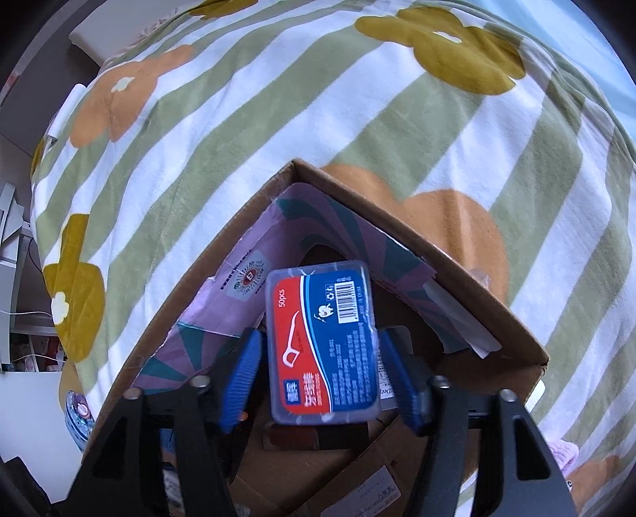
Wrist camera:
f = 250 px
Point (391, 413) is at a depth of 6.2 inches.
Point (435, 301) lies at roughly 4.1 inches from the camera.
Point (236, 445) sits 5.9 inches from the camera.
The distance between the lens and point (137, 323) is 7.9 inches.
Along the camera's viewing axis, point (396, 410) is 6.2 inches out.
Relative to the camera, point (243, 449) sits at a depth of 6.2 inches.
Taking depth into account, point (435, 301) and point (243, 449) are 7.4 inches apart.
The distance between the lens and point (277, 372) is 3.9 inches.
